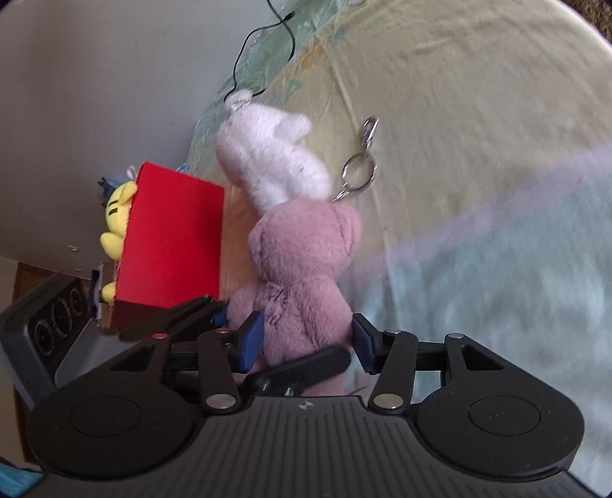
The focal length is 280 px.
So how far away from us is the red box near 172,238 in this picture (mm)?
322
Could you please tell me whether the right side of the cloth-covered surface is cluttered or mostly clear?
Mostly clear
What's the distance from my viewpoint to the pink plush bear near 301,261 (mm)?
155
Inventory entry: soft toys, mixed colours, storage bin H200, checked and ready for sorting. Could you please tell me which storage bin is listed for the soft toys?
Bin H200
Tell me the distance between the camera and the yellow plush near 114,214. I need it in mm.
287
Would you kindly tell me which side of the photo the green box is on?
The box on the left side of the photo is red, not green.
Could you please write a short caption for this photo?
A black gripper reaches toward a pink plush toy on a cloth-covered surface, with other soft toys nearby.
